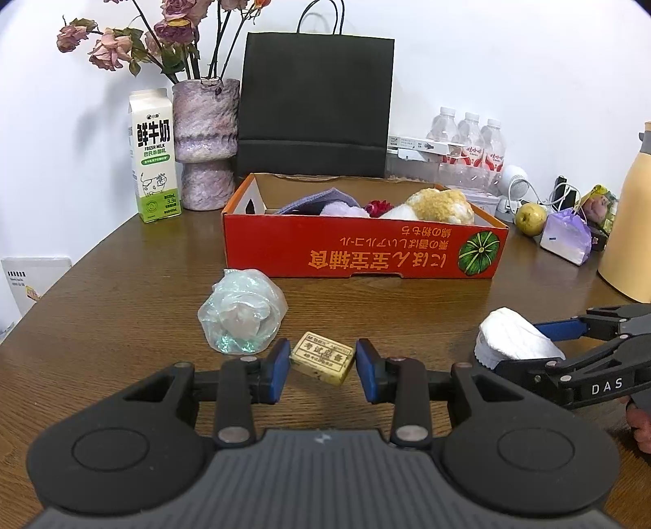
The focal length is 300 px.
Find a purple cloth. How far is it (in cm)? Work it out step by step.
Location: (310, 204)
Opposite edges: (278, 210), (351, 196)
Span in the image = √((351 − 278)² + (210 − 196)²) = 74 px
Actual span ≈ 8.9 cm
Distance = focal length × actual span ÷ span in the image = 300 × 8.9 ÷ 74 = 36.1 cm
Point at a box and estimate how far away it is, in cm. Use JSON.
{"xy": [279, 245], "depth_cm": 30.1}
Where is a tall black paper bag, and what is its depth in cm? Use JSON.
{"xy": [315, 101], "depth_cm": 44.9}
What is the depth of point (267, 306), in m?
0.203
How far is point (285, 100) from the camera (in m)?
0.445
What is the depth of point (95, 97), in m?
0.471
